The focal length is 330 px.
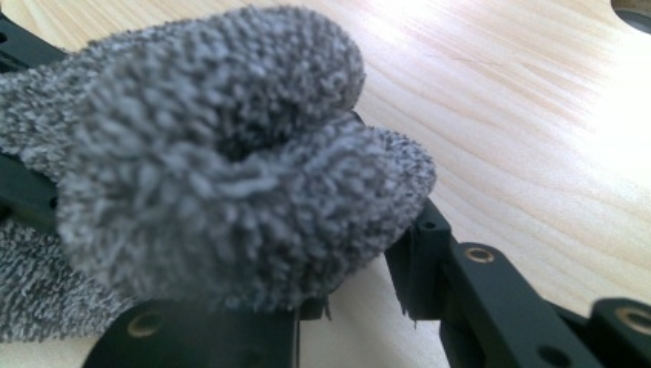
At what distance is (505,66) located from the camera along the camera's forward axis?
0.177 meters

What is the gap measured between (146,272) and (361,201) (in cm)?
3.5

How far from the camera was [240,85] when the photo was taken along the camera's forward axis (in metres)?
0.048

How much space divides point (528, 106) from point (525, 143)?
0.076ft

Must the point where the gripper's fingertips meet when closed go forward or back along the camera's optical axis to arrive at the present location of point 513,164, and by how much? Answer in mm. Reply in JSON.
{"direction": "forward", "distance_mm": 37}

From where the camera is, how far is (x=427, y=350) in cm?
11.6

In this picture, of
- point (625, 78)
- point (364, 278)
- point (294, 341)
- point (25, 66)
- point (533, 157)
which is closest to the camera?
point (294, 341)

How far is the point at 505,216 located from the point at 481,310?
9.5 centimetres

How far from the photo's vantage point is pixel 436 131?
0.522 ft

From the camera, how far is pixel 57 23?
0.205 meters

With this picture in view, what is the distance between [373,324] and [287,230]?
0.085 m

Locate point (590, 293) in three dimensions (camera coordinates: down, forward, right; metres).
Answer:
(0.041, 0.123, 0.099)

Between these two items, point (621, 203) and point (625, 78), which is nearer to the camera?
point (621, 203)

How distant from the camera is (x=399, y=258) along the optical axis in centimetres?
8.5

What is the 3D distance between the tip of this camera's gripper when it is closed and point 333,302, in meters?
0.040

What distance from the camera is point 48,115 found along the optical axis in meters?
0.067

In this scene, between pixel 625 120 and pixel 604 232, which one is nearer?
pixel 604 232

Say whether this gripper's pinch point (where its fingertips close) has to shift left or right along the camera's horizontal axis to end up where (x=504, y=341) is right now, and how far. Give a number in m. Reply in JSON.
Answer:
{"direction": "right", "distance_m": 0.018}

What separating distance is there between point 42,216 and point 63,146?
0.56 inches

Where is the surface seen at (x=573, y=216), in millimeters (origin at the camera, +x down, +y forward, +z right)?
(14, 137, 103)

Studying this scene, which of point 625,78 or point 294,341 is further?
point 625,78

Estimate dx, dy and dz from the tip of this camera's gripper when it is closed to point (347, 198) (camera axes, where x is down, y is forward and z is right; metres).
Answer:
(-0.004, -0.057, -0.005)

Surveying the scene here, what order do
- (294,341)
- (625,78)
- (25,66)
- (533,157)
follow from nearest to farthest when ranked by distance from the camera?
(294,341), (25,66), (533,157), (625,78)

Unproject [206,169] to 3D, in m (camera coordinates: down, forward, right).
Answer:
(-0.002, 0.048, -0.017)

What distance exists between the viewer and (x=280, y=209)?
51mm

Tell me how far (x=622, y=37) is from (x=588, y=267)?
142 millimetres

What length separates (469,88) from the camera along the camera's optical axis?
0.561ft
